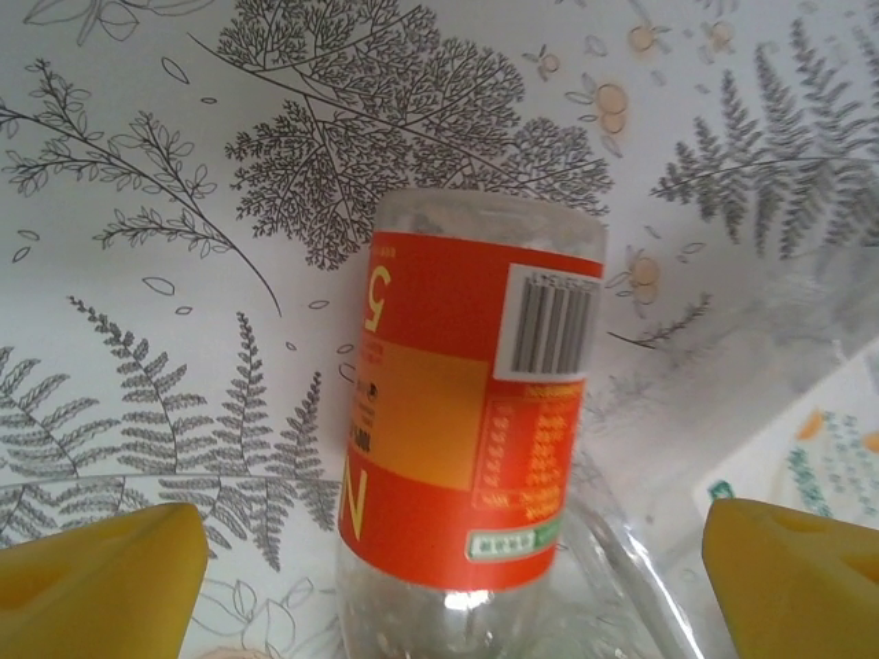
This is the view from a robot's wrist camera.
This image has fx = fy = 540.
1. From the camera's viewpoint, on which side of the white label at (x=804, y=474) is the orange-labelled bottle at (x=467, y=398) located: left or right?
left
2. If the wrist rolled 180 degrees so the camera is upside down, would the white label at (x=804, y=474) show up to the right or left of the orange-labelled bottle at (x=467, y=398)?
left
